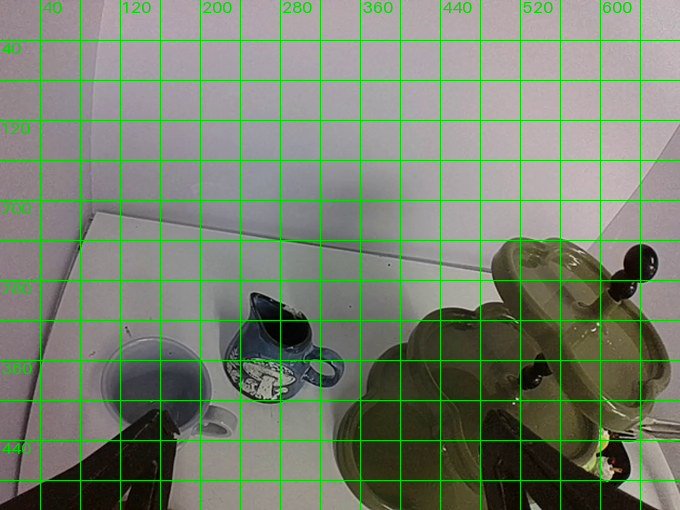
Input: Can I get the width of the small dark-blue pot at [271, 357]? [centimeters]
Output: 11.7 cm
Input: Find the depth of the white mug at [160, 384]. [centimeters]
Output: 28.0 cm
